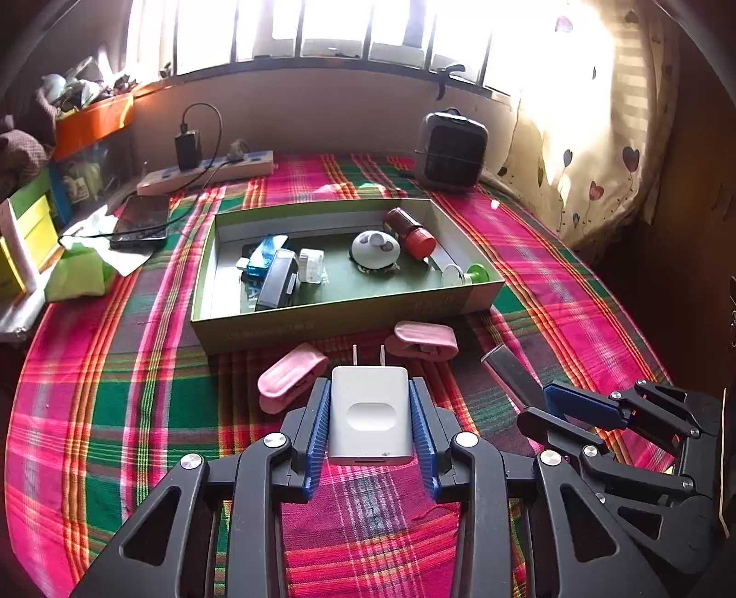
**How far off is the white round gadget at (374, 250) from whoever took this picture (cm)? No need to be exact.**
It's roughly 25 cm from the lens.

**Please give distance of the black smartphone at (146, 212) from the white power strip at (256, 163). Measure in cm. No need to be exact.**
Roughly 20 cm in a straight line.

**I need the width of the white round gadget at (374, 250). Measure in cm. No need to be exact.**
About 4 cm across.

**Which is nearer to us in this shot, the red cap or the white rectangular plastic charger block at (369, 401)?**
The white rectangular plastic charger block is closest.

